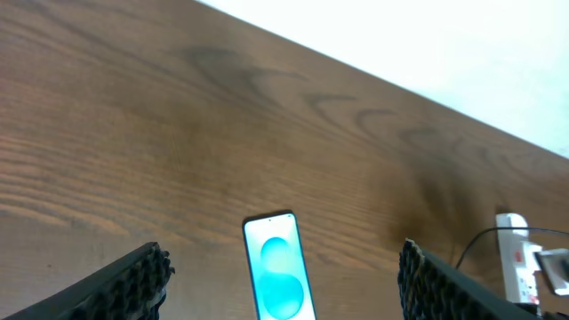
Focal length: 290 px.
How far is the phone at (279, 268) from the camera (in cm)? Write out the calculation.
Real size ≈ 7.3 cm
Edge pixels: (251, 274), (304, 263)
Size in pixels = √((304 - 251)² + (274 - 263)²) = 54 px
Distance from the camera = focal length × real size / size in pixels = 290 × 7.3 / 54 = 39.2 cm
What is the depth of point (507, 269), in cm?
53.9
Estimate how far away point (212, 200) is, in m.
0.371
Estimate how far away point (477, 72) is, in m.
0.510
